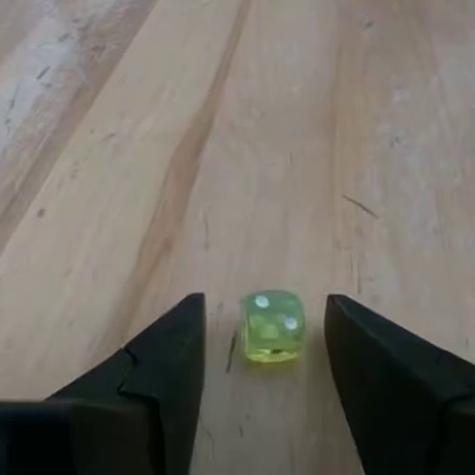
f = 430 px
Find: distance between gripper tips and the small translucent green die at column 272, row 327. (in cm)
About 0.9 centimeters
